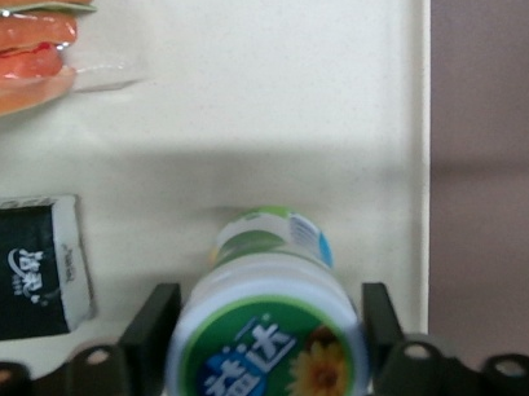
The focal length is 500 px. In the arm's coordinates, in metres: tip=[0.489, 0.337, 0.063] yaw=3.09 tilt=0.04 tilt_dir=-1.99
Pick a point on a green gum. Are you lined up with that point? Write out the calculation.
Green gum: at (265, 357)
Where the gripper would land: (274, 301)
Gap right in the image ≈ -0.001 m
Gap up in the image ≈ -0.004 m
Image right, in the arm's axes = (cos(yaw), sin(yaw)) = (cos(3.09), sin(3.09)) = (-0.999, 0.052)
Image up, in the arm's axes = (-sin(yaw), cos(yaw)) = (-0.052, -0.999)
Move = gap right × image right + gap up × image up = -0.001 × (-0.999, 0.052) + (-0.004) × (-0.052, -0.999) = (0.001, 0.004) m
Target = tip + move = (0.489, 0.337) + (0.001, 0.004) = (0.490, 0.341) m
Distance to move = √(0.001² + 0.004²) = 0.004 m
Lined up (within 0.02 m)? 0.004 < 0.02, so yes
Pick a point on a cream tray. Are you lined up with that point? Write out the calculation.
Cream tray: at (274, 52)
Where the gripper would land: (274, 301)
Gap right in the image ≈ -0.001 m
Gap up in the image ≈ 0.081 m
Image right, in the arm's axes = (cos(yaw), sin(yaw)) = (cos(3.09), sin(3.09)) = (-0.999, 0.052)
Image up, in the arm's axes = (-sin(yaw), cos(yaw)) = (-0.052, -0.999)
Move = gap right × image right + gap up × image up = -0.001 × (-0.999, 0.052) + 0.081 × (-0.052, -0.999) = (-0.003, -0.081) m
Target = tip + move = (0.489, 0.337) + (-0.003, -0.081) = (0.486, 0.256) m
Distance to move = √((-0.003)² + (-0.081)²) = 0.081 m
Lined up (within 0.02 m)? 0.081 ≥ 0.02, so no
